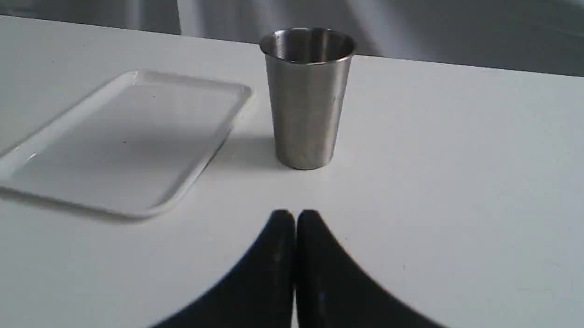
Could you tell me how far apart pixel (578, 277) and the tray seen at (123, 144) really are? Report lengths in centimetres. ~43.6 cm.
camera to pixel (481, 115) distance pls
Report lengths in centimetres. ~52.5 cm.
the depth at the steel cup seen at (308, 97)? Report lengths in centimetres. ~36.8 cm.
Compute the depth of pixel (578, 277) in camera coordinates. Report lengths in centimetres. ~32.9 cm.
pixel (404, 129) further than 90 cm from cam No.
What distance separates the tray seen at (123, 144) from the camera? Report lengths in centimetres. ~44.8 cm.
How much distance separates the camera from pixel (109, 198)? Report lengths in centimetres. ~37.7 cm.
